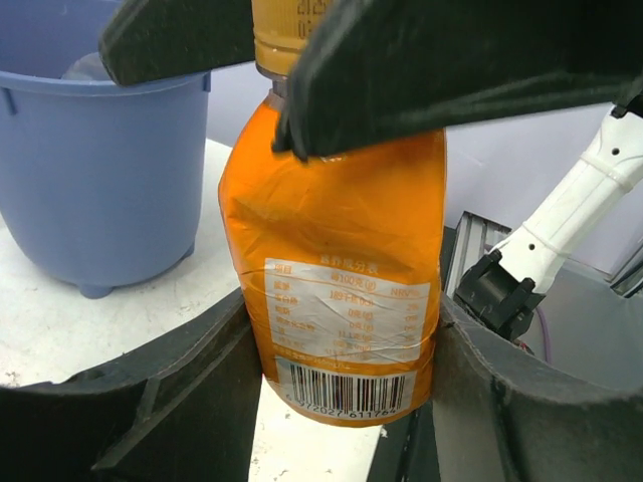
Work out which of the spot at pixel (589,308) and the spot at pixel (509,50) is closer to the camera.
spot at pixel (509,50)
What is the depth value of the spot at pixel (479,72) in inches?
3
Quick check: how far is the spot at pixel (509,50) from the spot at pixel (92,314) in inches?
21
